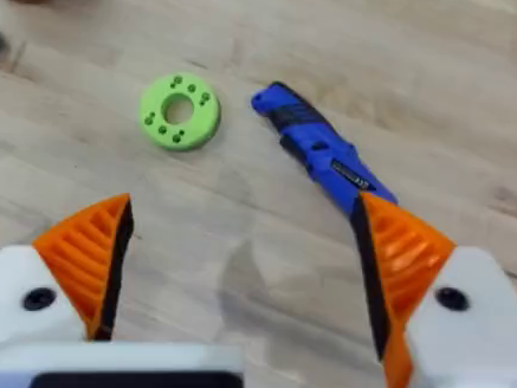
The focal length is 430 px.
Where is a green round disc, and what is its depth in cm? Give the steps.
Location: (186, 135)
Opposite edges: (141, 111), (219, 111)
Size in pixels = 219 - 141 = 78 px
Actual size: about 8.7 cm
Depth = focal length * actual size / size in pixels = 430 * 8.7 / 78 = 48.0 cm
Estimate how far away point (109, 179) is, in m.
0.492
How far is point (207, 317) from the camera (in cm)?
45.2
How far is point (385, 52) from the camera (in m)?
0.493
